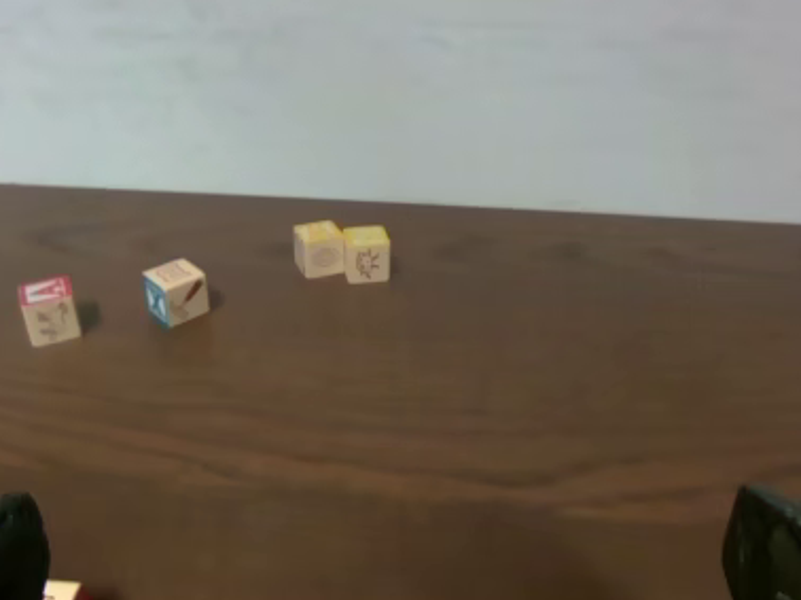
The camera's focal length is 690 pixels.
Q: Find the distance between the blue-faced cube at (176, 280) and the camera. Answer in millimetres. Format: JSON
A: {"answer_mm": 424}
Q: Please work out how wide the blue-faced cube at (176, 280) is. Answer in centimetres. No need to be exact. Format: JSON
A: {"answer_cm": 4}
